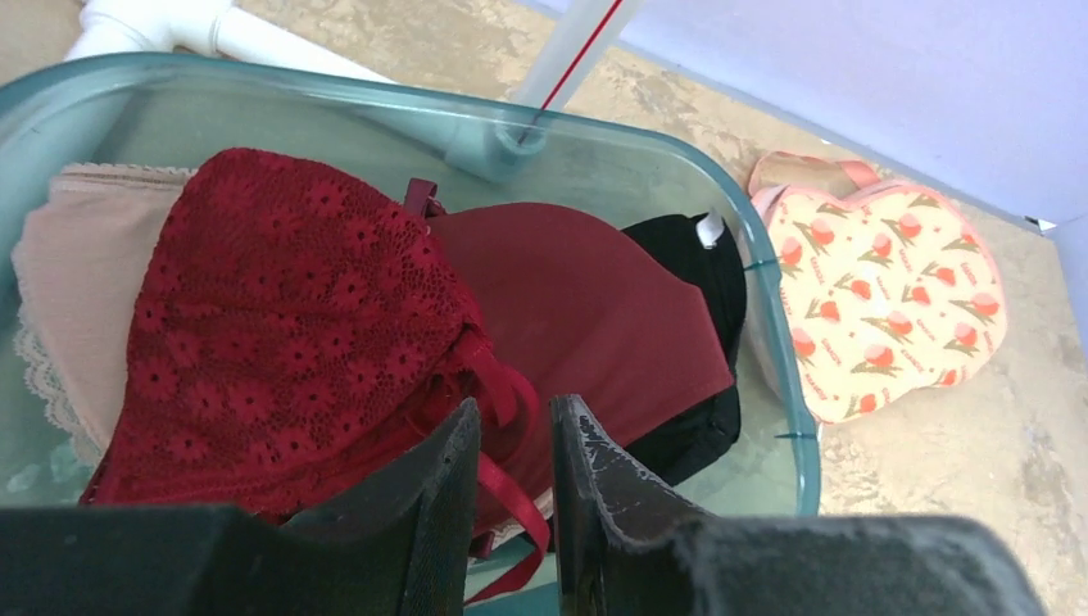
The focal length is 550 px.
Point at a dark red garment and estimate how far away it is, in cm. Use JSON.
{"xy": [311, 345], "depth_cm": 19.2}
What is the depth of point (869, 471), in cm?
42.9
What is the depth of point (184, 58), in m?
0.209
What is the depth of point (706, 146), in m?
0.448
